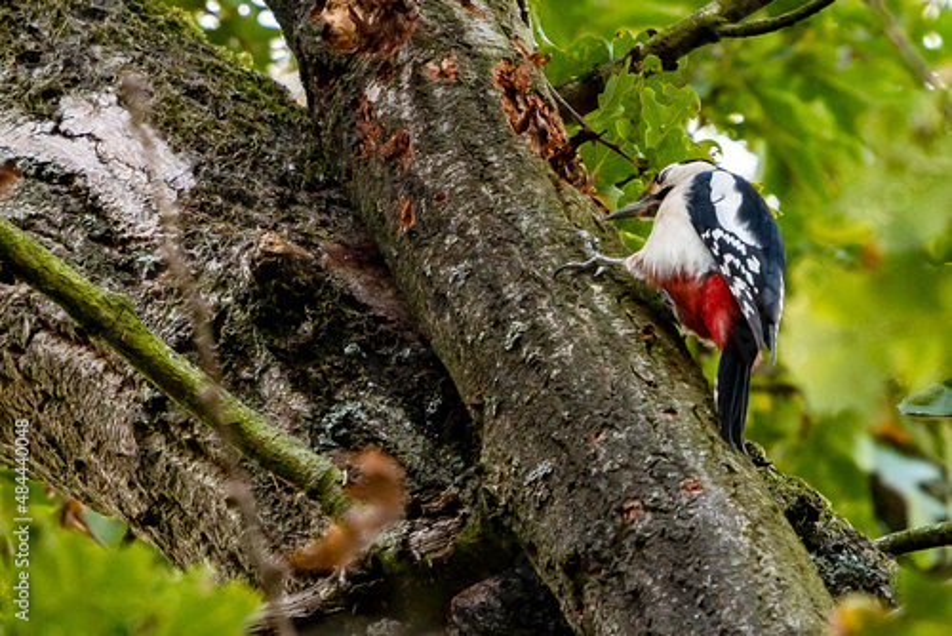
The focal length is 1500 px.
Which one is closer to the lens, the spot at pixel (x=591, y=69) or the spot at pixel (x=52, y=320), in this image?
The spot at pixel (x=52, y=320)
Work out how far the great spotted woodpecker @ (x=714, y=269) is from the spot at pixel (x=303, y=136). Use m.
0.289 m
Between the spot at pixel (x=52, y=320) and the spot at pixel (x=271, y=318), how far is it, in m?
0.130 m
Distance of the great spotted woodpecker @ (x=714, y=269) from the lens, in m?
1.011 m
I'd like the distance from the camera to the spot at pixel (x=271, y=318). Use m.
0.821 m
Quick one: depth of the spot at pixel (x=303, y=136), in m?
0.945 m
